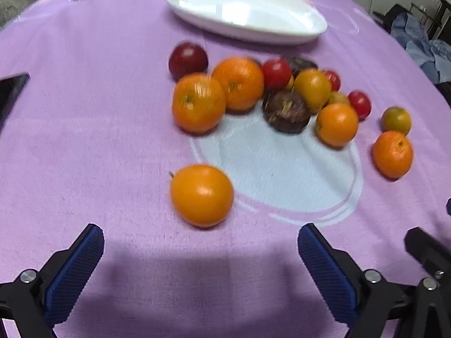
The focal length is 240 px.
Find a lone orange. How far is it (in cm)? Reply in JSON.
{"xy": [201, 195], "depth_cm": 11.6}
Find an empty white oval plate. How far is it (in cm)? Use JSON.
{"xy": [280, 30], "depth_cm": 22.0}
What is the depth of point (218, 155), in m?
0.163
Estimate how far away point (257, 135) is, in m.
0.176
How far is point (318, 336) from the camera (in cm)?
9.5
